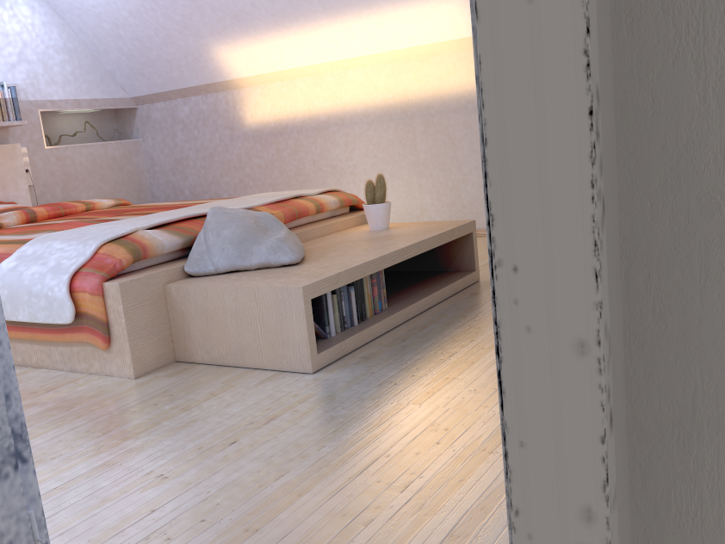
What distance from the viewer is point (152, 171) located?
675 centimetres

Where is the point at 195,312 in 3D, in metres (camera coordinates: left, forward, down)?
(0.62, 2.81, 0.15)

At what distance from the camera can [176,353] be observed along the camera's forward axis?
9.54 ft

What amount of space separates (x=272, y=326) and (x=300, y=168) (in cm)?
346

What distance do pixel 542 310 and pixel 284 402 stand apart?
1.90 meters

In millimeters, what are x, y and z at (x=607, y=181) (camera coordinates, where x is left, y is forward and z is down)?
(-191, 605, -71)

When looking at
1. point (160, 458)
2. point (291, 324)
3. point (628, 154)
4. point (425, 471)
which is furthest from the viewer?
point (291, 324)

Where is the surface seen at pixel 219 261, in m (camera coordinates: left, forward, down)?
(0.55, 2.94, -0.04)

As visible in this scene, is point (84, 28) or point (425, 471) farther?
point (84, 28)

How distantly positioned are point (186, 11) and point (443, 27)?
1.91m

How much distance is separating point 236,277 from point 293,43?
3119 millimetres

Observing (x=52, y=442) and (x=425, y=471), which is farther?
(x=52, y=442)

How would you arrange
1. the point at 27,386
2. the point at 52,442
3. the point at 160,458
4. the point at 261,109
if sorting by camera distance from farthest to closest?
the point at 261,109
the point at 27,386
the point at 52,442
the point at 160,458

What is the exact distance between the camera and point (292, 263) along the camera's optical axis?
9.74 feet

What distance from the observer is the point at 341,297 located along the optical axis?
289 centimetres

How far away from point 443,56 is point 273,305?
311 cm

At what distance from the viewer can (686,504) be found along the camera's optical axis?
657 millimetres

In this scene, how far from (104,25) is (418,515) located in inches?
214

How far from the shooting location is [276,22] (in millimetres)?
5372

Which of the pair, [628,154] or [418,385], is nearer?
[628,154]

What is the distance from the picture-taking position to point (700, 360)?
63 cm

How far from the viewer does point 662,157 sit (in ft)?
2.01

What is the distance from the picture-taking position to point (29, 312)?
2.85 m
